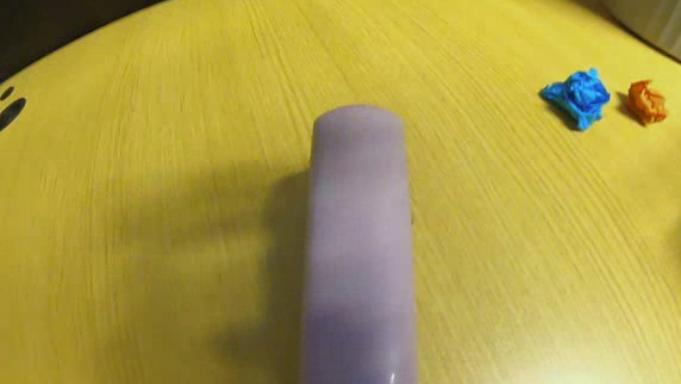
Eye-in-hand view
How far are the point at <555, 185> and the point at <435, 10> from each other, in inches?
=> About 9 in, straight-line.
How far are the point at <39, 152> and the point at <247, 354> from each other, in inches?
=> About 10 in, straight-line.
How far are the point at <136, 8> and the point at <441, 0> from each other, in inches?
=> About 13 in, straight-line.
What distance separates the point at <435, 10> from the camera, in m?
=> Roughly 0.30 m from the viewpoint.
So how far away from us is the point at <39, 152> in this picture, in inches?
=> That's 9 in.
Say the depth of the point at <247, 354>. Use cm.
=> Close to 14 cm.
